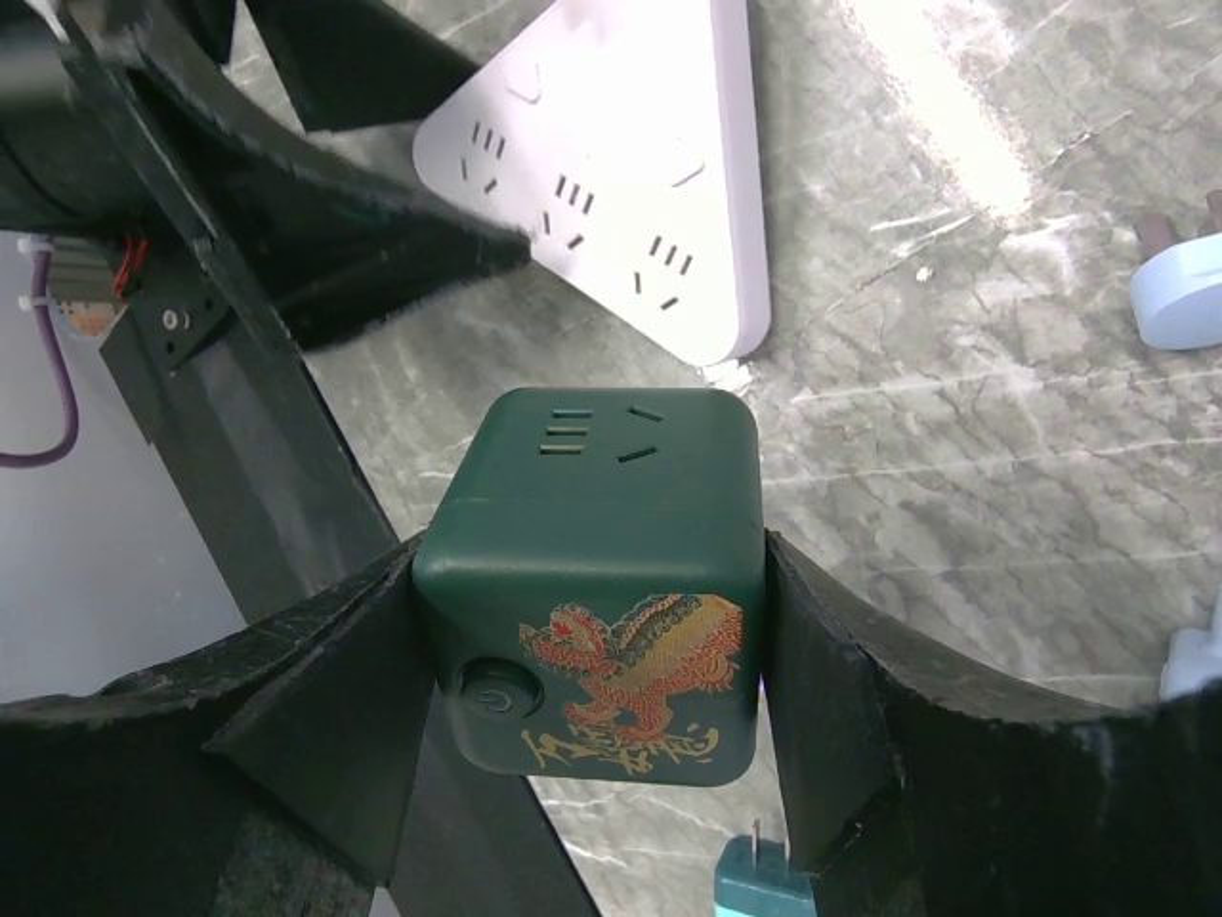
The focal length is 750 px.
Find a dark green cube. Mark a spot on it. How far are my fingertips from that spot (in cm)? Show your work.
Where the fingertips would meet: pixel (598, 547), depth ≈ 14.9 cm
Dark green cube: pixel (587, 572), depth ≈ 11.3 cm
Forward = object depth − fingertip depth = 11.3 − 14.9 = -3.6 cm
Right of the fingertips ≈ 0.0 cm
Down from the fingertips ≈ -0.1 cm
Distance = √(forward² + right² + down²) = √((-3.6)² + 0.0² + (-0.1)²) = 3.6 cm
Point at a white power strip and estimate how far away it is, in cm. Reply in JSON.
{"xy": [600, 138], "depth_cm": 24.3}
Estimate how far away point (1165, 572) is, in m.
0.229
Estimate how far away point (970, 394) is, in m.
0.245
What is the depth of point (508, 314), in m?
0.316
